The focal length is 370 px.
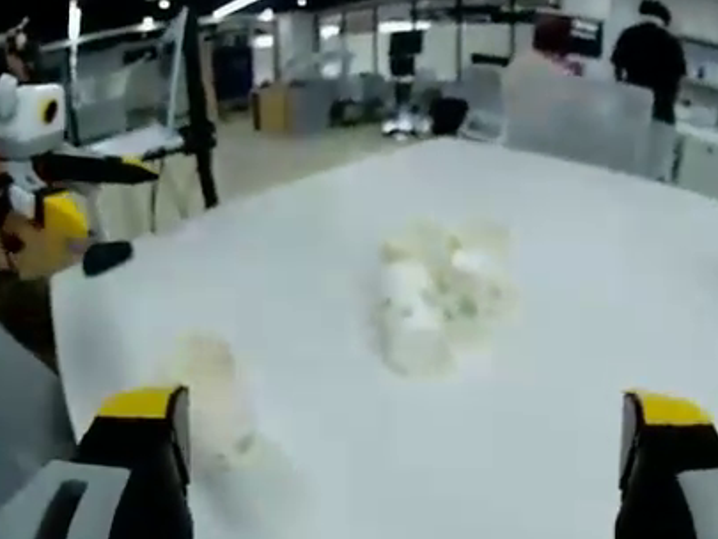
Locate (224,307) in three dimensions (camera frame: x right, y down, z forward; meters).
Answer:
(-0.161, 0.048, 0.428)

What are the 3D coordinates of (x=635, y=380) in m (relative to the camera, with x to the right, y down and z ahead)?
(0.253, 0.114, 0.272)

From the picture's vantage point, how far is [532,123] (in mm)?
996

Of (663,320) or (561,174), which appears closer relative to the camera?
(663,320)

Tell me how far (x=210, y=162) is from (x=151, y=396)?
80.4cm

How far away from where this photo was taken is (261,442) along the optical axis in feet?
0.882

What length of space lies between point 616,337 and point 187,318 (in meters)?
0.479

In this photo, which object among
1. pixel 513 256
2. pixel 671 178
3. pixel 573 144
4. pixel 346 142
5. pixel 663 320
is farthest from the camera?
pixel 346 142

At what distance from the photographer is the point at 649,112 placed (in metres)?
0.738

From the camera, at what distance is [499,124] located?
2.095 m

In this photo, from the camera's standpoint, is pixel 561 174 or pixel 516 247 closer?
pixel 516 247

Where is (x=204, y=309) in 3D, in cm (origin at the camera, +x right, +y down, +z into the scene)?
(-18.7, 5.1, 42.7)

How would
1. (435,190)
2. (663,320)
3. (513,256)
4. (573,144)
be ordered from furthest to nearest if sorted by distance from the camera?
1. (573,144)
2. (435,190)
3. (513,256)
4. (663,320)

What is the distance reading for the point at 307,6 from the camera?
4.860 m

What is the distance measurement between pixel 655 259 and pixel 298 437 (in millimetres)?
542

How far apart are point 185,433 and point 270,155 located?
456.6cm

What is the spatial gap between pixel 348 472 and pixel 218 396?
0.109 m

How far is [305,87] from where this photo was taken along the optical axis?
190.32 inches

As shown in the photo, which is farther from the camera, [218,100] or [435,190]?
[218,100]

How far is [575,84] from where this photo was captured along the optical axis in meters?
0.870

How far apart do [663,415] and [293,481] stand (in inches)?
9.42

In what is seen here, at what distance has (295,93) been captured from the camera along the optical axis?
4.754 m

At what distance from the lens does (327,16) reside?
4.918m
